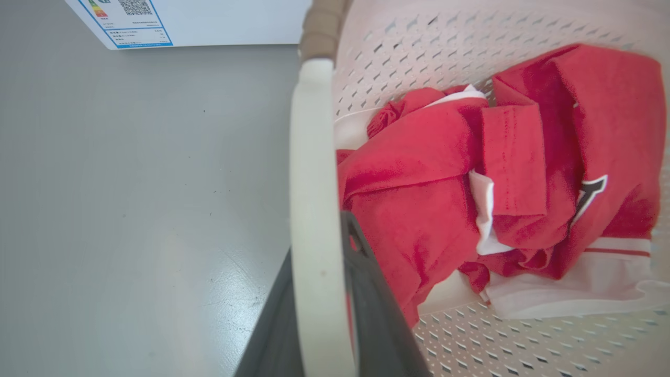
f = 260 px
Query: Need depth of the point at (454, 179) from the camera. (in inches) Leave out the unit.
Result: 5.7
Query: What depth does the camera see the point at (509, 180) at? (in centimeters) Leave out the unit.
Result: 14.0
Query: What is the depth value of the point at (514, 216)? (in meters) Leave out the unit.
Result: 0.153
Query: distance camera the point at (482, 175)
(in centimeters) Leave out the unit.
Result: 14.3
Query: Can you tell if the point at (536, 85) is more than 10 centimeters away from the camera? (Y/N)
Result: Y.
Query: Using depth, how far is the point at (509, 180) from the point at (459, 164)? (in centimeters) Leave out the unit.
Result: 2.8
